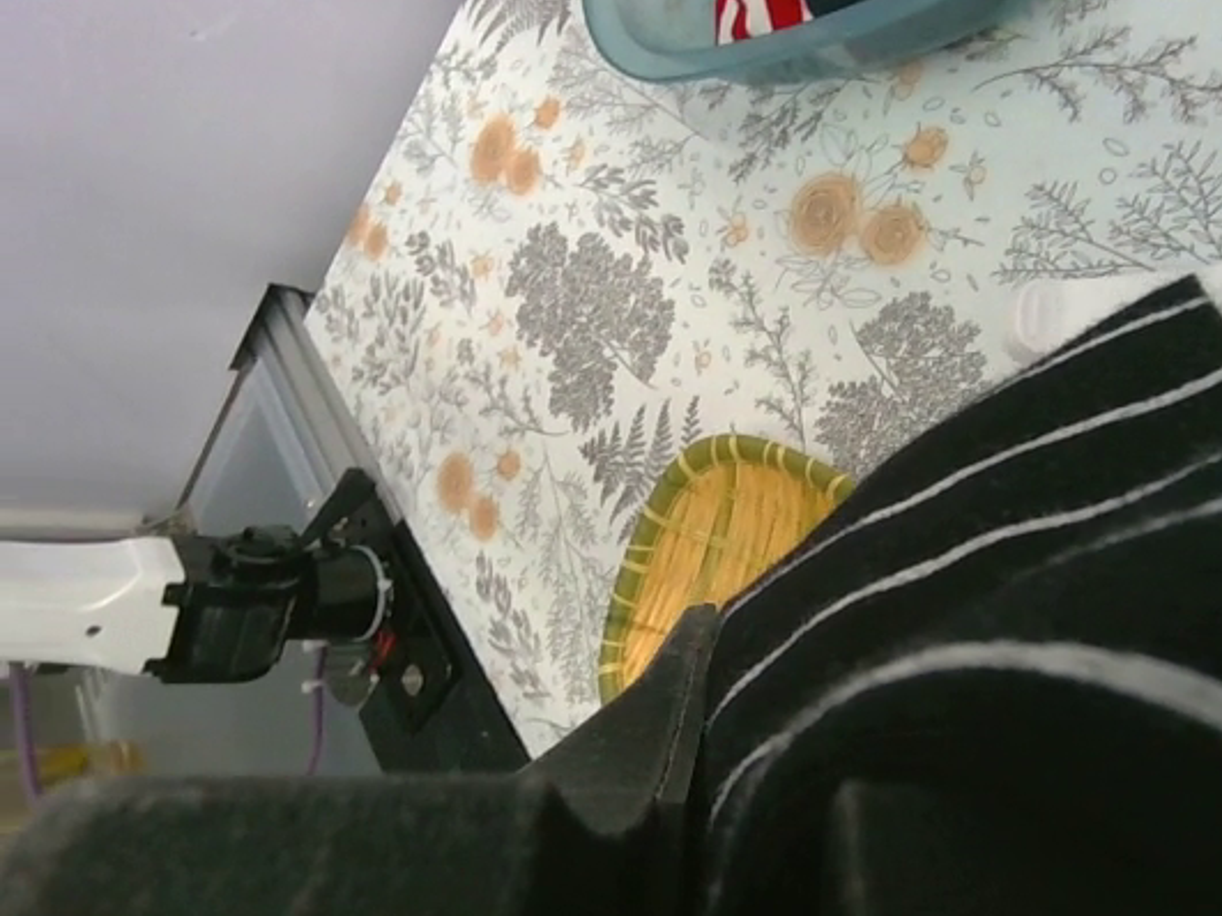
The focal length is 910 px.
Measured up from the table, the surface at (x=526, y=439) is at 0 mm.
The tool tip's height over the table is 231 mm.
